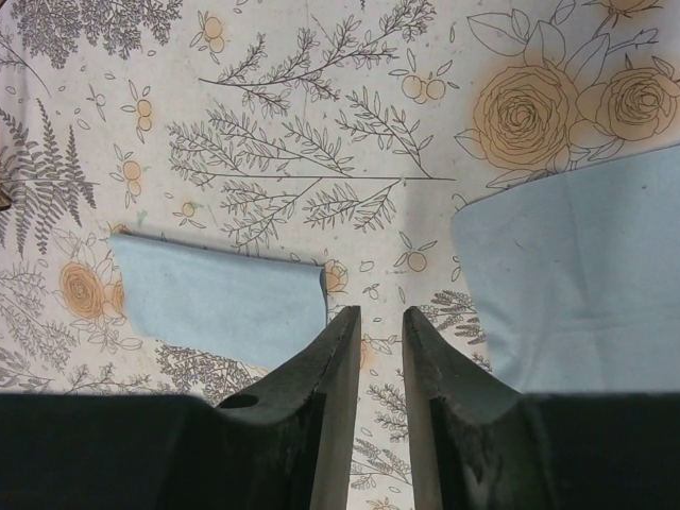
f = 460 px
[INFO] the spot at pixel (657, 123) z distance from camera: 159 millimeters
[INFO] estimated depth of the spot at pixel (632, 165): 165 millimeters
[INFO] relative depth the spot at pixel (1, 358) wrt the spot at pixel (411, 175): 171 millimeters
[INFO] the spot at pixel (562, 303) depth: 187 millimeters
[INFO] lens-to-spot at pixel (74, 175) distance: 293 millimeters
